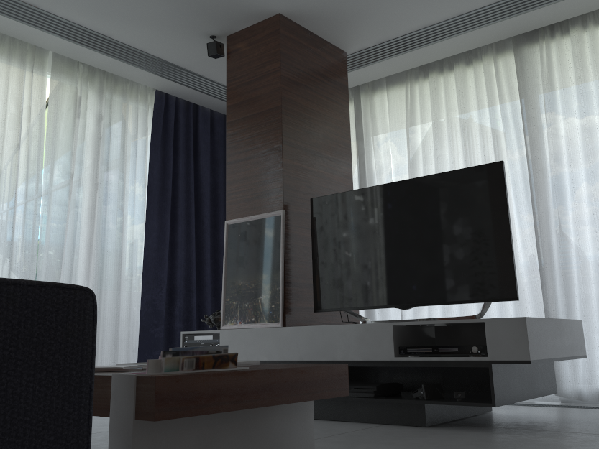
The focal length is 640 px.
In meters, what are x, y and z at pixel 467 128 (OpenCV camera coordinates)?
(1.28, -0.73, 4.82)

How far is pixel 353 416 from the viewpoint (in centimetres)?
342

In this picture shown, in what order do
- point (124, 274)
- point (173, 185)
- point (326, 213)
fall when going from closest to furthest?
point (326, 213), point (124, 274), point (173, 185)

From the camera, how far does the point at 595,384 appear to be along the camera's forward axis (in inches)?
161

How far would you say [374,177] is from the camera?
17.5 ft

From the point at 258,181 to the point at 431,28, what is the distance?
1.67 m

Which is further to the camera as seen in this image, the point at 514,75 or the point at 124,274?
the point at 124,274

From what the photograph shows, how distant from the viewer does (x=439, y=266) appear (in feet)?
11.1

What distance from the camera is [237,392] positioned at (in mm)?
1708

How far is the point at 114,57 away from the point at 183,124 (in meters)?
1.03

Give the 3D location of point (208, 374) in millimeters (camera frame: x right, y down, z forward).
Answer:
(-232, 380, 1633)

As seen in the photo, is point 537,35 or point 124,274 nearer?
point 537,35

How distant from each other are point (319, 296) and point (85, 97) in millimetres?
2487

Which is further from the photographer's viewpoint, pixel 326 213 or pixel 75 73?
pixel 75 73

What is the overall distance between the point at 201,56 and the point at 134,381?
3.63m

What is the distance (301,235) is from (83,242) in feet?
5.76

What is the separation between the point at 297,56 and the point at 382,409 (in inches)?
91.4

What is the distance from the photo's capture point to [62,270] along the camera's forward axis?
4471 millimetres

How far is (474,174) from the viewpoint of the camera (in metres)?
3.32

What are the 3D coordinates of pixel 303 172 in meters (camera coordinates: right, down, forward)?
(0.02, -0.34, 4.12)

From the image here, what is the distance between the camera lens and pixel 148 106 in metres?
5.31

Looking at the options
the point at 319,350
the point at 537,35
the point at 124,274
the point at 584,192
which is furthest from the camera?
the point at 124,274

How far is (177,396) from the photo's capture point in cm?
155
